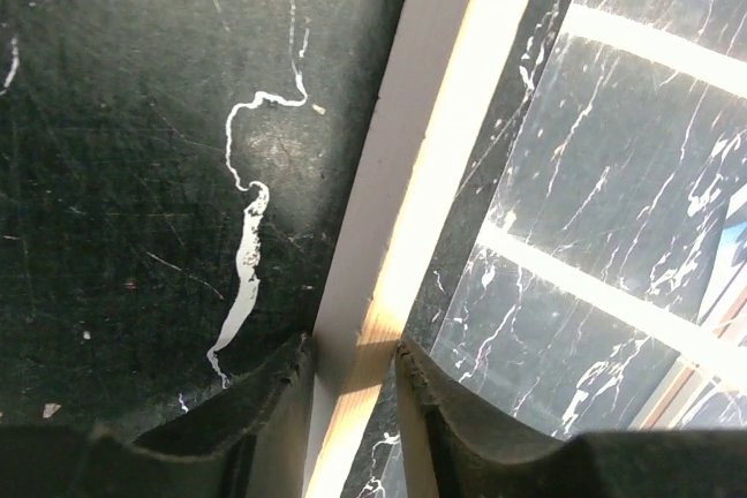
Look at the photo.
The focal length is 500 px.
**Question:** Tell me the distance from the camera to the wood strip @ (455, 34). Measure in centimeters. Round it. Say it as you would aloud.
**Answer:** ten centimetres

**Question:** gripper to the wood strip @ (455, 34): go left or go right?
**Answer:** right

